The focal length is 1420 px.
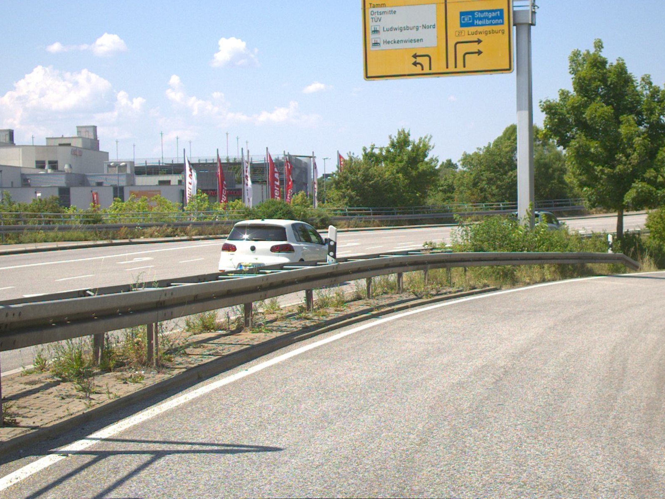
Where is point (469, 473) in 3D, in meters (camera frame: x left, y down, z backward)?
(-0.86, 1.39, -8.90)

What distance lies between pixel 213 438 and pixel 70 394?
2.05 meters

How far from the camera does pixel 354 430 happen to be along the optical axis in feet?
34.6

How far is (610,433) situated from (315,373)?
4296 mm

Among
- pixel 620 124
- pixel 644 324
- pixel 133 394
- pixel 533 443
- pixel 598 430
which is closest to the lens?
pixel 533 443

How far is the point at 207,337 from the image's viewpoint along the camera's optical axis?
1740 cm

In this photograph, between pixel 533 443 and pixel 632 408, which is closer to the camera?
pixel 533 443

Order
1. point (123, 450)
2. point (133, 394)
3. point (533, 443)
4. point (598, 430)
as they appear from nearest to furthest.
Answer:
point (123, 450) < point (533, 443) < point (598, 430) < point (133, 394)

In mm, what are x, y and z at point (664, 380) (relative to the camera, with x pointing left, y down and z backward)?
(-3409, 1335, -14616)

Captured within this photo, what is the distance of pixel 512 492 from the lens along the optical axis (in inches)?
323

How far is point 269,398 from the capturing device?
12365mm

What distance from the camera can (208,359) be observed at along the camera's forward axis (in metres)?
14.7

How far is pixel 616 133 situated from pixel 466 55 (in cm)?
1148

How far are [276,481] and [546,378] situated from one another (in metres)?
6.42

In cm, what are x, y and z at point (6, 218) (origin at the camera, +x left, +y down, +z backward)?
(1509, -145, -6609)

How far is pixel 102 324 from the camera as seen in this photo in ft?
37.6

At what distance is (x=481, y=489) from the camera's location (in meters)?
8.42

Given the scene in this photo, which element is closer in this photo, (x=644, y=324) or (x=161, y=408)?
(x=161, y=408)

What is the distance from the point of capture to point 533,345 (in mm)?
18325

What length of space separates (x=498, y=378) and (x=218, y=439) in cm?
511

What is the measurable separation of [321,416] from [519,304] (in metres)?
15.6

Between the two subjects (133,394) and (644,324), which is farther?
(644,324)

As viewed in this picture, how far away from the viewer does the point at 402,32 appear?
39.7m
